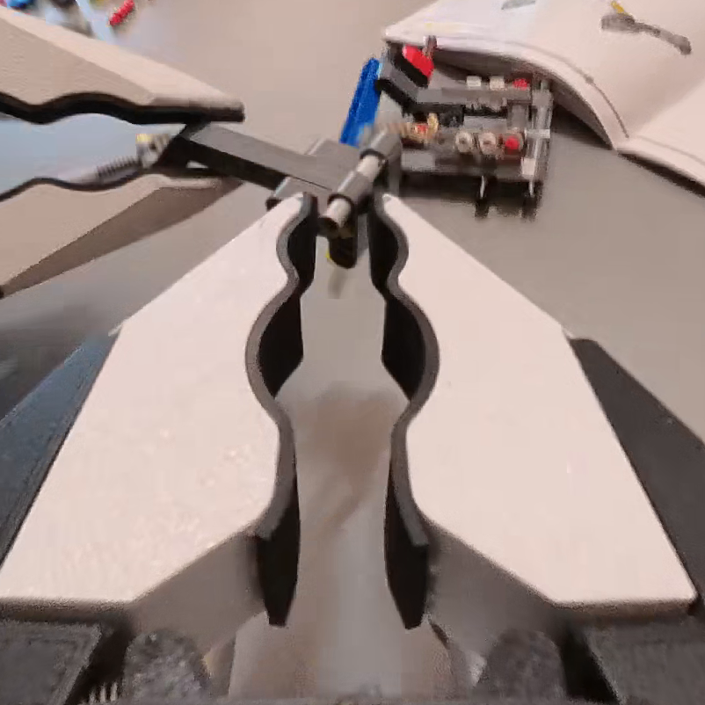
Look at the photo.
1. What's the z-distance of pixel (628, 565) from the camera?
2.7 inches.
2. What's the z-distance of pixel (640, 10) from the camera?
10.6 inches.
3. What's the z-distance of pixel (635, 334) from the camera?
8.1 inches.
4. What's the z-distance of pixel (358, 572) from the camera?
7.1 inches.
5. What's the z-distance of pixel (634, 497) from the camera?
3.0 inches.
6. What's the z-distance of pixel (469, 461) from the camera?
3.1 inches.
